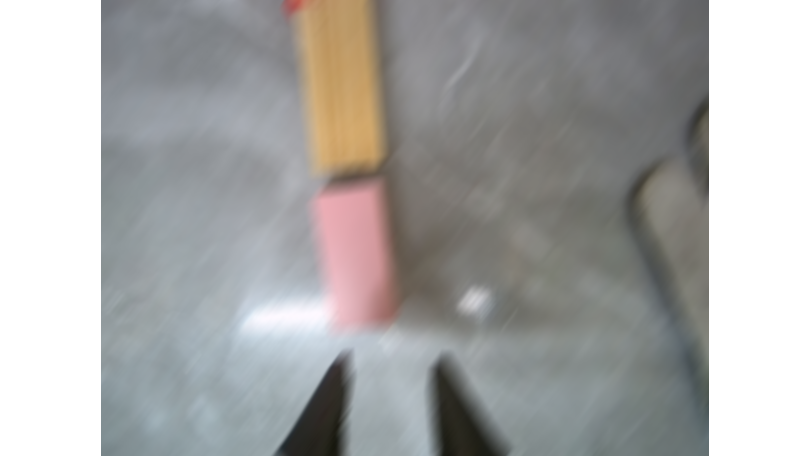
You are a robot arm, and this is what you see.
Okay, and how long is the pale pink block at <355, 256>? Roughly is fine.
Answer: 6 cm
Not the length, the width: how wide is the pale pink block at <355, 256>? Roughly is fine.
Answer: 3 cm
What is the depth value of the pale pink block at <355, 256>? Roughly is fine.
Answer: 11 cm
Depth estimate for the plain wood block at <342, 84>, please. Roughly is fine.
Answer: 10 cm
